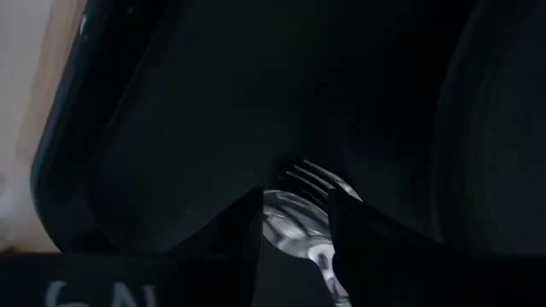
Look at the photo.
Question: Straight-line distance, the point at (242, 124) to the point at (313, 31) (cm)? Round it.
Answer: 6 centimeters

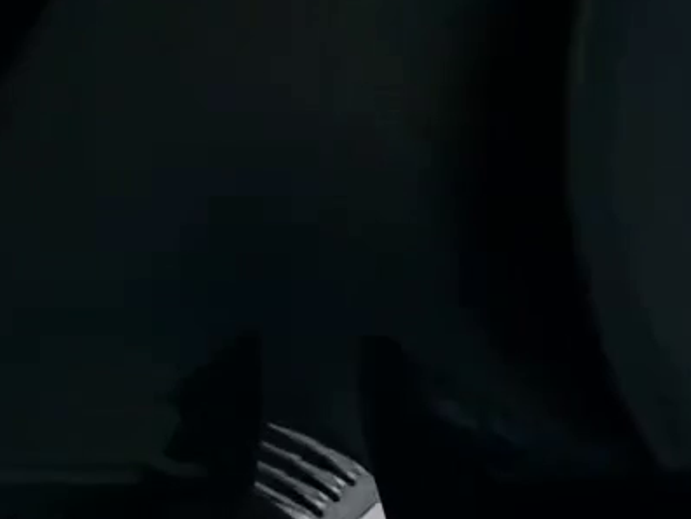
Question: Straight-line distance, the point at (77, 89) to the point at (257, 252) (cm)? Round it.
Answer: 6 centimeters

